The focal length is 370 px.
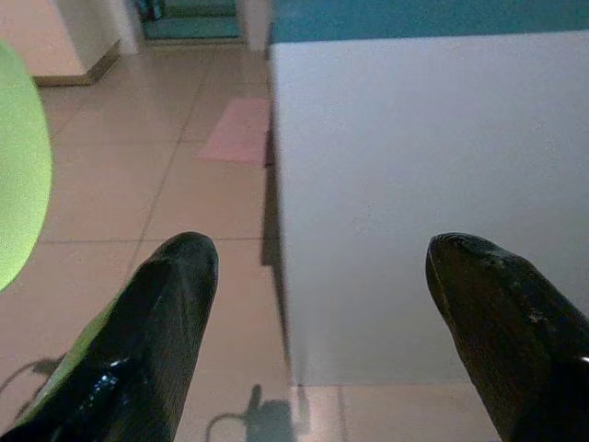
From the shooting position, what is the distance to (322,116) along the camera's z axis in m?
0.341

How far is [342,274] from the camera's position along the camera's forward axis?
0.509 m

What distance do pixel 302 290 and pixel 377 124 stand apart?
0.274 metres

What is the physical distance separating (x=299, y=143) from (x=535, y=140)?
9.18 inches

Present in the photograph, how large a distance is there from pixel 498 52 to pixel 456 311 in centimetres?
29.7

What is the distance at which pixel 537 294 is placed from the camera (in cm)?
6.6

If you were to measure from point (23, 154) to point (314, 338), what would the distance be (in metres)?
0.497

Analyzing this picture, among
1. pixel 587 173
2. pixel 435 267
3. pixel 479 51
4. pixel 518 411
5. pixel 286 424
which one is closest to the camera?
pixel 518 411

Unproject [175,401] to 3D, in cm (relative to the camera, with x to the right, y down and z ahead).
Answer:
(-2.3, 3.6, 7.3)

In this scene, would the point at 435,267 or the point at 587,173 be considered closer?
the point at 435,267

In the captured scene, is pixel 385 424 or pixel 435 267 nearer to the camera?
pixel 435 267

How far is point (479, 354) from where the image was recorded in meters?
0.077

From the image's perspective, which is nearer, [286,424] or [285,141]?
[285,141]

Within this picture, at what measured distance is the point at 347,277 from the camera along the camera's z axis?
51.3cm

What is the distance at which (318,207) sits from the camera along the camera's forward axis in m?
0.421

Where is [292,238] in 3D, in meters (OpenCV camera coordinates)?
(-0.003, 0.027, 0.454)

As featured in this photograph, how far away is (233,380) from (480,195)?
609 millimetres

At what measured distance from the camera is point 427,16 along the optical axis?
28.3 cm

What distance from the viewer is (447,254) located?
9.0 centimetres

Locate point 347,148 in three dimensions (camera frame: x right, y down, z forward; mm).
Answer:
(52, -66, 367)

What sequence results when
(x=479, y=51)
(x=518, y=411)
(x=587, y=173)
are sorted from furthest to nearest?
(x=587, y=173) → (x=479, y=51) → (x=518, y=411)

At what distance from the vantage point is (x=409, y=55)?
0.997ft

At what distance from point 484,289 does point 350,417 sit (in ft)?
2.467
